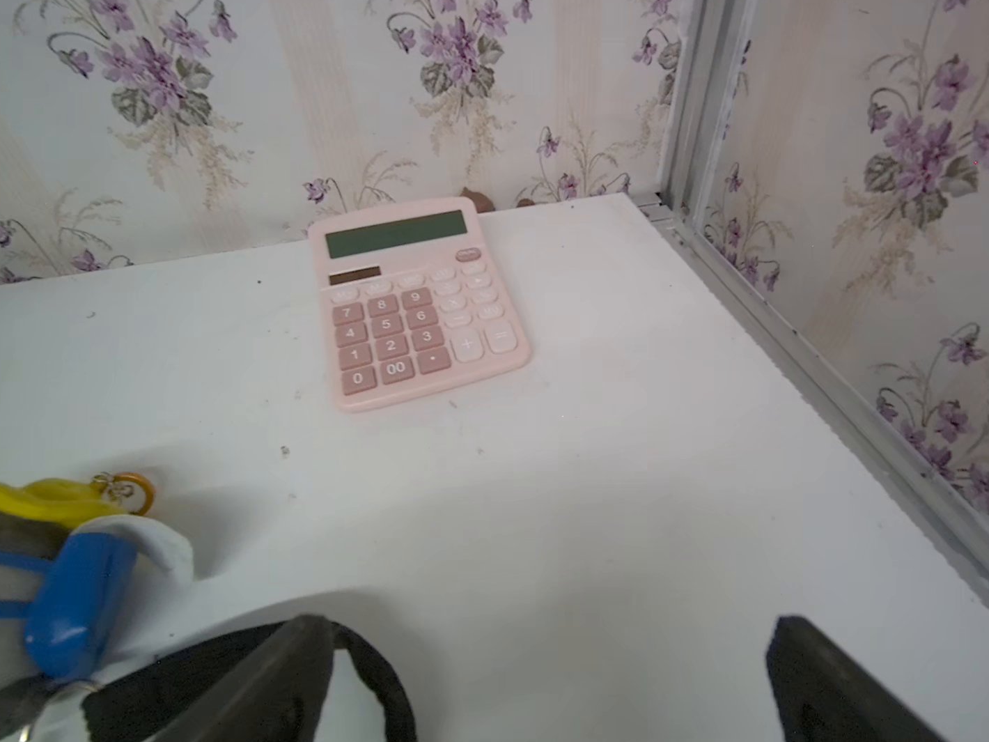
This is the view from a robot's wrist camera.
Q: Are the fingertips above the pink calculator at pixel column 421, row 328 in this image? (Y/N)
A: N.
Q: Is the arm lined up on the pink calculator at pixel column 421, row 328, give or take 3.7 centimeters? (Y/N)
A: N
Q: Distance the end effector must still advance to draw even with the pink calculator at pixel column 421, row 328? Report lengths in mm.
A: Around 212 millimeters forward.
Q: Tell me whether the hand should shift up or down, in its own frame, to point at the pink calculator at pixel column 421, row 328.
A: You'd move down.
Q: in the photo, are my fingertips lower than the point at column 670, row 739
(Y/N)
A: N.
